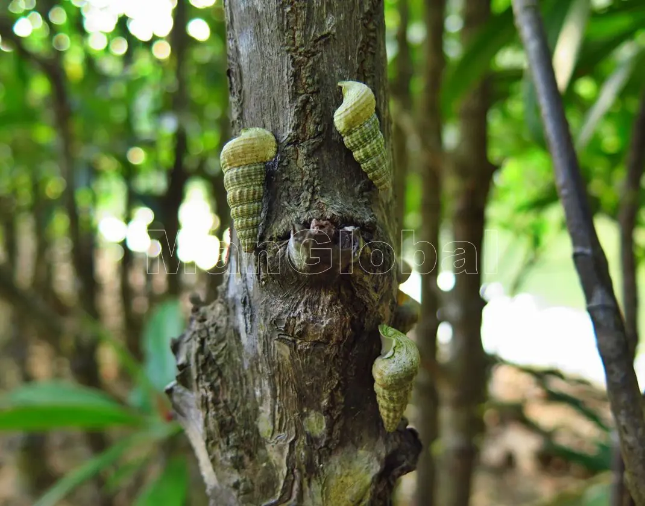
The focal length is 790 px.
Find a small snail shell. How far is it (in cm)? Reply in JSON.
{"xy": [246, 180], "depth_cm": 18.9}
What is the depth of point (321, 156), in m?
0.188
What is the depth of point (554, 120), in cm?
20.2
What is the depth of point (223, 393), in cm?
19.9
